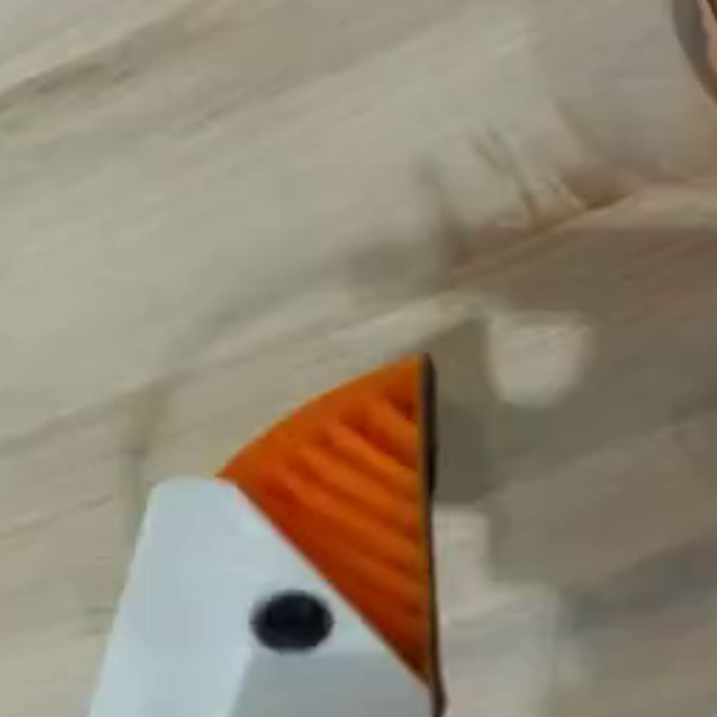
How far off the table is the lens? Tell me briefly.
The camera is at 16.3 inches.
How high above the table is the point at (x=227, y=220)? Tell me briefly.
Its height is 0.0 inches.
